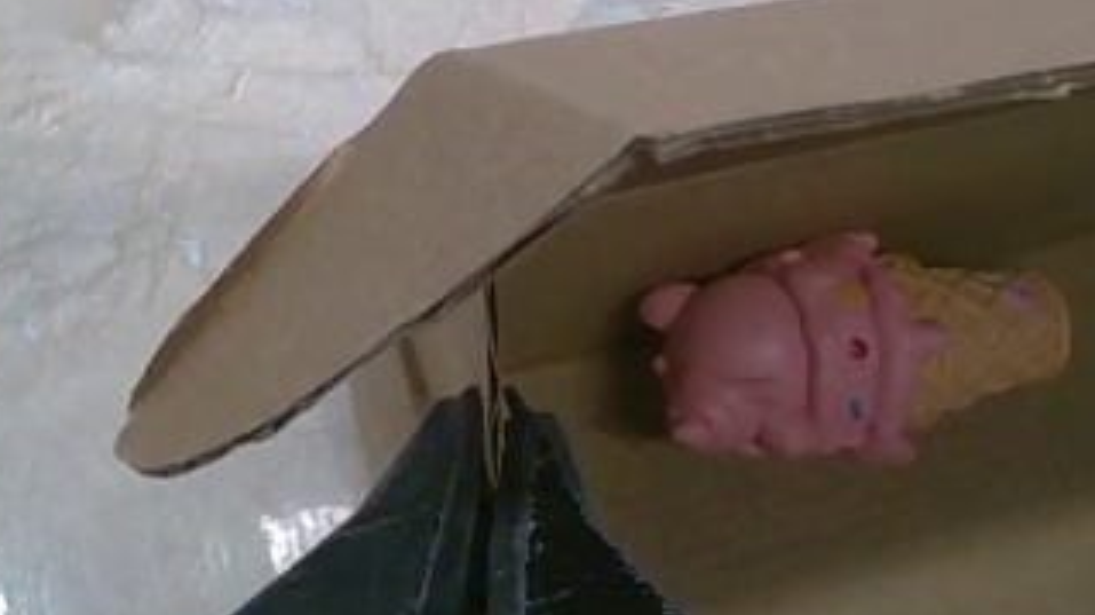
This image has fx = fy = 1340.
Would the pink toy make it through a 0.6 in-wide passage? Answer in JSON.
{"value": false}
